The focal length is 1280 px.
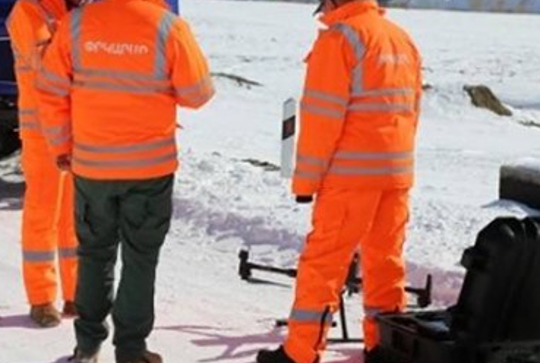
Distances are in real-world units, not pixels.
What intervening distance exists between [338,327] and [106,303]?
1554mm

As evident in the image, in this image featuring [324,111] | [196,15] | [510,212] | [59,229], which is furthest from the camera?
[196,15]

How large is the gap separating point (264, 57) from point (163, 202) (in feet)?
74.2

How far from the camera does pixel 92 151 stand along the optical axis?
5.46 meters

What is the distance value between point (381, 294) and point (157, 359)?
1.09 m

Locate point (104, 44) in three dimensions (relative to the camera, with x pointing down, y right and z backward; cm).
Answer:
(-58, -70, -538)

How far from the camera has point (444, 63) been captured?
27693mm

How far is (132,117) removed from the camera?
5.43 meters

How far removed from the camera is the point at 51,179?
21.0 ft

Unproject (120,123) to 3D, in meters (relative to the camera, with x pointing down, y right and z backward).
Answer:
(-0.25, -0.63, -5.42)

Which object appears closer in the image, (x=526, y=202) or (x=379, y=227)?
(x=379, y=227)

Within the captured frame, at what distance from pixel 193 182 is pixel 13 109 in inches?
61.5

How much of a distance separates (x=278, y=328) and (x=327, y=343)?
544mm

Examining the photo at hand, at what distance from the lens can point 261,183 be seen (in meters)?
10.2

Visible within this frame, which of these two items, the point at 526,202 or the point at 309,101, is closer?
the point at 309,101

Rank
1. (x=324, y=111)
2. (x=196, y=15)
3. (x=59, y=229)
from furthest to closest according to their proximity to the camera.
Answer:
(x=196, y=15), (x=59, y=229), (x=324, y=111)

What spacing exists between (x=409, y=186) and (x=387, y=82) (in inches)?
20.0

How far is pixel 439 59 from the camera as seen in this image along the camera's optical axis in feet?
94.3

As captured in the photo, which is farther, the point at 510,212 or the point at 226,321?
the point at 510,212

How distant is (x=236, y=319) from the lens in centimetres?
683

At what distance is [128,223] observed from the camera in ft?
18.0

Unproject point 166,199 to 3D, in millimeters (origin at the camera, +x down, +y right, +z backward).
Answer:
(79, -450, -5538)

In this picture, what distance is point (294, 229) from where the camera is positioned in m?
8.58
